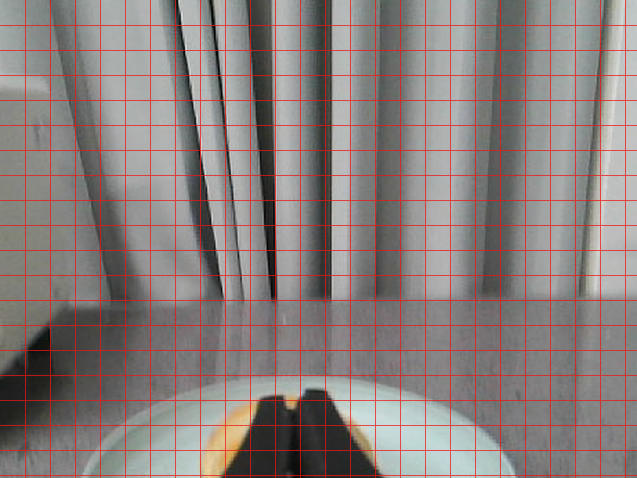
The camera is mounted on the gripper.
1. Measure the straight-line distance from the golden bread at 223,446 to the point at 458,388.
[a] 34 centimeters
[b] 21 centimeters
[b]
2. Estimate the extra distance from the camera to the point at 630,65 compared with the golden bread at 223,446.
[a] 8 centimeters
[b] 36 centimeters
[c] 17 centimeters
[b]
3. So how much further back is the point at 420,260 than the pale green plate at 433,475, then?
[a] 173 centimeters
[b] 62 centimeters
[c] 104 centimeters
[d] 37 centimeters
[d]
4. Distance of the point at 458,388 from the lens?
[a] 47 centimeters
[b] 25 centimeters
[a]
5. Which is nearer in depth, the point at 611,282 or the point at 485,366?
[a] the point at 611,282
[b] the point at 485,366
[b]
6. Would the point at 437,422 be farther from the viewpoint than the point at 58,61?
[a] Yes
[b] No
[b]
